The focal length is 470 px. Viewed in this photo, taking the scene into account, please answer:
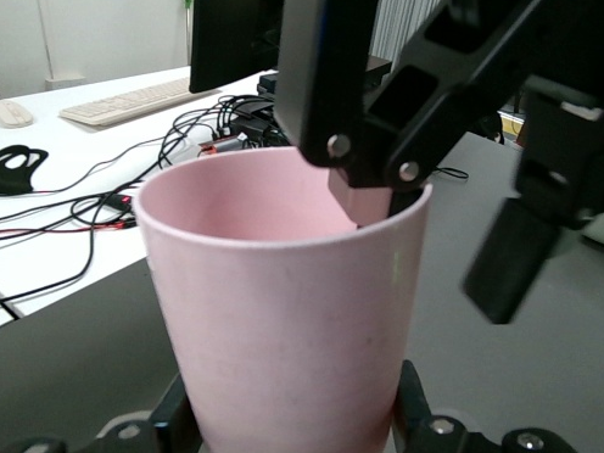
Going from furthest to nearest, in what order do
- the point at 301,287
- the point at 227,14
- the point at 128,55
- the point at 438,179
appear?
the point at 128,55
the point at 438,179
the point at 227,14
the point at 301,287

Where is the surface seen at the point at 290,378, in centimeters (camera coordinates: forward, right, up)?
(9.9, -0.2, -3.2)

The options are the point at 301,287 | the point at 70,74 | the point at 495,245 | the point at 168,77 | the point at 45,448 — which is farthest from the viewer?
the point at 70,74

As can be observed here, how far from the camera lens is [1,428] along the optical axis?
0.489 meters

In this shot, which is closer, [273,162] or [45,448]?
[45,448]

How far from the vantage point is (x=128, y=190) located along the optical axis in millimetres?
872

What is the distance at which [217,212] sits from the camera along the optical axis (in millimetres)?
138

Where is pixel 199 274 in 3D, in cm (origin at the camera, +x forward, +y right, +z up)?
(8.9, -1.9, -0.9)

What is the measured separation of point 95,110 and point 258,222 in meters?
1.121

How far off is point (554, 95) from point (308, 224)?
85 millimetres

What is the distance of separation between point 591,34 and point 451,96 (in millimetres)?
46

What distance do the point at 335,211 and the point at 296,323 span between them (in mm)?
62

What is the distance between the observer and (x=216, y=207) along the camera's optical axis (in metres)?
0.138

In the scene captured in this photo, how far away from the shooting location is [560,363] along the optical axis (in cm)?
63.6

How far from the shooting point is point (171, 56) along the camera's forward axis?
2.628m

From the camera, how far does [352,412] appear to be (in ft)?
0.364

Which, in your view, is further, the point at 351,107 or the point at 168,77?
the point at 168,77

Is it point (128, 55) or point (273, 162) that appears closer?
point (273, 162)

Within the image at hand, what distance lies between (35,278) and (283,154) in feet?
2.121

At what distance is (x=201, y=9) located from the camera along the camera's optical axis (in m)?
0.834

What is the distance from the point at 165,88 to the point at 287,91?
1291 millimetres

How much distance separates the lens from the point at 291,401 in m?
0.104

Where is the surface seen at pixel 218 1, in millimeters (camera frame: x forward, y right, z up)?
(861, -150, 408)
